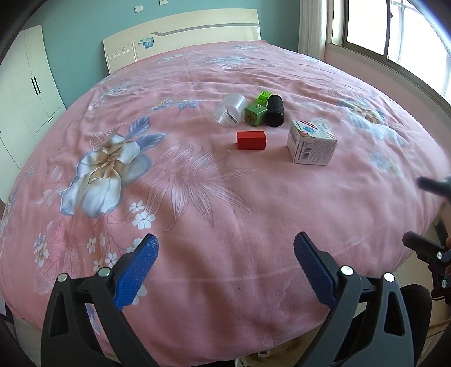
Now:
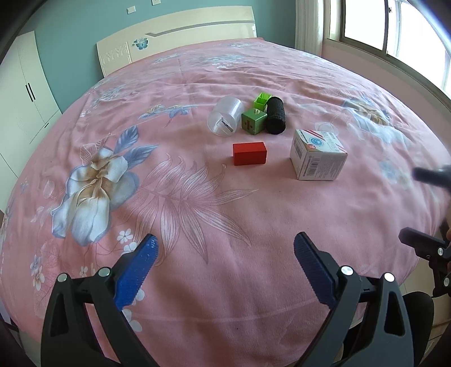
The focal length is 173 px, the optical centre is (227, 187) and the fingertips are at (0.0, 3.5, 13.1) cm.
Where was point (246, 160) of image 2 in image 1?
[248, 145]
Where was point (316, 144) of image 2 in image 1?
[309, 132]
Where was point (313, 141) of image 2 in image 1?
[306, 129]
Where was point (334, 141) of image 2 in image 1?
[326, 130]
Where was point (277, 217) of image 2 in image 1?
[274, 191]
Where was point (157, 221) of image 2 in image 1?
[168, 193]
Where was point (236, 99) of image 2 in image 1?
[240, 95]
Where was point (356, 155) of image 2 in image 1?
[348, 146]
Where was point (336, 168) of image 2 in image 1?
[328, 154]
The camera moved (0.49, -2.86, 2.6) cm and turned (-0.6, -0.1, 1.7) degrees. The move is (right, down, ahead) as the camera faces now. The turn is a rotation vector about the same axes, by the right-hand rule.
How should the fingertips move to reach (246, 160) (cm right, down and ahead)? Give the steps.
In image 1: (248, 145)
Lens distortion: small
Corrected for the turn = (248, 145) rotated by (0.6, 0.1, -1.7) degrees = (247, 142)
Shift in y = 142 - 160 = -18 px
Pixels from centre = 142 - 187 = -45 px
Depth = (focal length × move down - pixels from centre × move ahead) / shift = (173 × (-2.86) - (-45) × 2.6) / (-18) = (-494.78 - (-117)) / (-18) = -377.78 / (-18) = 21.0 cm
Right of the camera ≈ 2.4 cm
Down from the camera ≈ -3.4 cm
From the fingertips = (right, down, depth) - fingertips = (2.4, -3.4, 21.0) - (0.0, 3.5, 13.1) = (2.4, -6.9, 7.9) cm
Would closing now pinch that exact spot? no
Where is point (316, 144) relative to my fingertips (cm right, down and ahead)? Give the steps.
In image 1: (309, 132)
Lens distortion: too large to triangulate
Depth ≈ 16.4 cm
Right of the camera ≈ 9.6 cm
Down from the camera ≈ -4.6 cm
From the fingertips = (right, down, depth) - fingertips = (9.6, -4.6, 16.4) - (0.0, 3.5, 13.1) = (9.6, -8.1, 3.3) cm
Would closing now pinch that exact spot? no
